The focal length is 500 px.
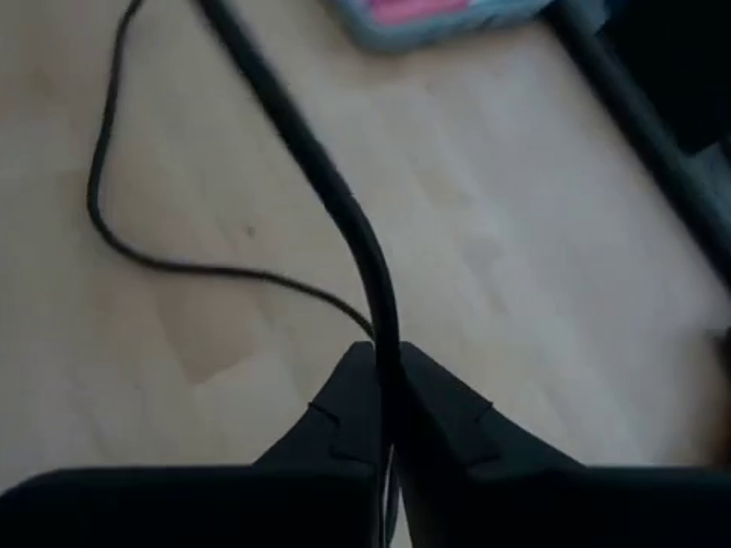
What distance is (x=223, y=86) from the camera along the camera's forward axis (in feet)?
0.921

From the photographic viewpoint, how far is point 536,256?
1.076 feet

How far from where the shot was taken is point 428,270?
289 millimetres

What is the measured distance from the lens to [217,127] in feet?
0.883

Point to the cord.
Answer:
(381, 323)

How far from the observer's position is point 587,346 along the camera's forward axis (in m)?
0.317

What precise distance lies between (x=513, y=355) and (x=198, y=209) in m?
0.194

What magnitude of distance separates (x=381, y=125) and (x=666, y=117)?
204.3 centimetres

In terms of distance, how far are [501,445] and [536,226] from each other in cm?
29.9

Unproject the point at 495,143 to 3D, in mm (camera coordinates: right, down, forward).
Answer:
(91, -92, 354)

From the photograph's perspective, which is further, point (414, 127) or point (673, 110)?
point (673, 110)

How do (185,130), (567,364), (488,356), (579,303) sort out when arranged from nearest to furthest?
1. (185,130)
2. (488,356)
3. (567,364)
4. (579,303)

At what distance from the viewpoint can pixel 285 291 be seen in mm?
249

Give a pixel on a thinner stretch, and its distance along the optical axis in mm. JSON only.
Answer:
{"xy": [95, 198], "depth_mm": 227}

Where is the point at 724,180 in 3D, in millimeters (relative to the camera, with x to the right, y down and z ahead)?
(1434, -375, 2037)

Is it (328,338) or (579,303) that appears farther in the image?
(579,303)

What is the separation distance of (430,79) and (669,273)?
0.228 meters

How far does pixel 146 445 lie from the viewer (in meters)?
0.199

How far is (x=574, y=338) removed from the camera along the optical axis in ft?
1.033
